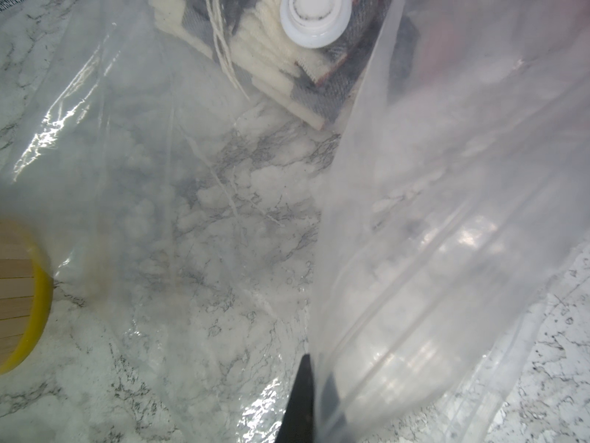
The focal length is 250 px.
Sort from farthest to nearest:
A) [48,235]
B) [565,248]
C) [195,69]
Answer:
[48,235]
[195,69]
[565,248]

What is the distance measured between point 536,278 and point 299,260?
17.7 cm

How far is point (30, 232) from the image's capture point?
0.278 metres

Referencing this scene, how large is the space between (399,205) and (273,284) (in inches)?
4.84

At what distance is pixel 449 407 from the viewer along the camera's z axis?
176mm

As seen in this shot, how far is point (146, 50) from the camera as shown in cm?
26.7

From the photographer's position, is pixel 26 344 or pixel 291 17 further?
pixel 26 344

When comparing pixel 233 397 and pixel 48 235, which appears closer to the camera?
pixel 233 397

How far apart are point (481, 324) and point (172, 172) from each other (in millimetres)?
291

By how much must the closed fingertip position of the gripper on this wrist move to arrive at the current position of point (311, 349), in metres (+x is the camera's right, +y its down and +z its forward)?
(0.010, 0.046, 0.104)

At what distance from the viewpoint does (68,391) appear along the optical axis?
25.4 cm

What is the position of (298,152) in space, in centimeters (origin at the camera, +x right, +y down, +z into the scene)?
(0.4, -5.7, 22.0)

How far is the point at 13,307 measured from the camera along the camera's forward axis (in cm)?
24.1

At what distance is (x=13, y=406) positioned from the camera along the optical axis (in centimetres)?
26.6

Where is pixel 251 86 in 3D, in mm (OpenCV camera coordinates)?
(-40, -119, 235)

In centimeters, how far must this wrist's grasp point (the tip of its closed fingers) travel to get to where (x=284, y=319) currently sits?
11.7

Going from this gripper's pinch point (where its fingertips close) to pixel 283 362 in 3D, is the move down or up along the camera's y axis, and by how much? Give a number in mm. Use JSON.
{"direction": "down", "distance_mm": 59}

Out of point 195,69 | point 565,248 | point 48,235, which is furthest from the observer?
point 48,235

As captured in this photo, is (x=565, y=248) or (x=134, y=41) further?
(x=134, y=41)

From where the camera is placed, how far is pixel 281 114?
0.226 metres

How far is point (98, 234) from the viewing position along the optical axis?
0.864ft

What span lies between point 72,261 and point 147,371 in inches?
5.38

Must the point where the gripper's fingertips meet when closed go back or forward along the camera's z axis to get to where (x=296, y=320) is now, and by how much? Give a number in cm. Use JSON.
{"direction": "forward", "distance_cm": 11.1}

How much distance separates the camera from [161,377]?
0.232 m

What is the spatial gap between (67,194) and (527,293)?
43.8cm

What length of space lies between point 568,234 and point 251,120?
10.45 inches

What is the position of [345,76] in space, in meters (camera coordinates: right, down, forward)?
(0.043, -0.114, 0.208)
